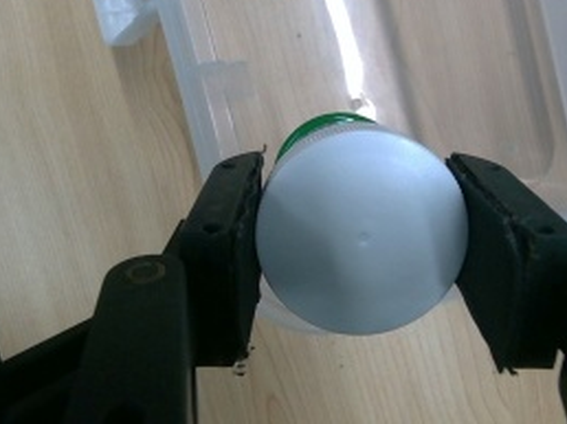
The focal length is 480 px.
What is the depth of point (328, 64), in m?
0.261
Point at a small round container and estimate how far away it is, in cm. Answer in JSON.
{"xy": [361, 222], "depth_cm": 8.7}
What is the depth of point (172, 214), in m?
0.257
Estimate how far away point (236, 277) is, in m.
0.075
